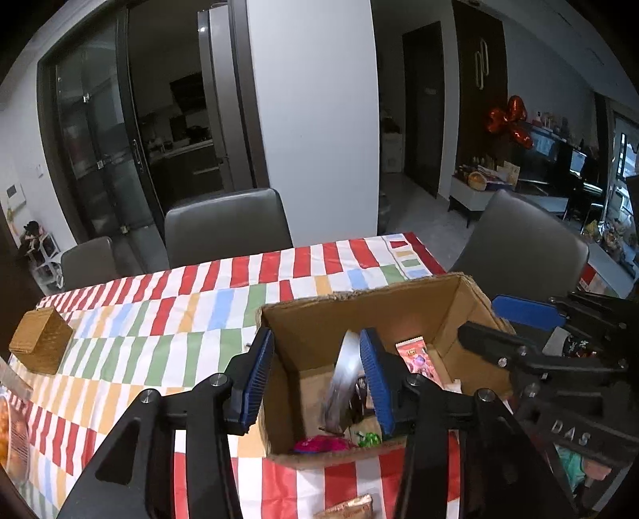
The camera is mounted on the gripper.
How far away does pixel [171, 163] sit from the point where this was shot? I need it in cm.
Approximately 266.7 cm.

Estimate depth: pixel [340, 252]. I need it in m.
The depth is 0.555 m.

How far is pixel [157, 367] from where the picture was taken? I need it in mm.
339 mm, roughly.

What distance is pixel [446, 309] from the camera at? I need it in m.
Its depth is about 0.282 m.

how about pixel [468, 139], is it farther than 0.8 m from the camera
Yes.

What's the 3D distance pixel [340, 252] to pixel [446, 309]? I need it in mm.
Around 310 mm.

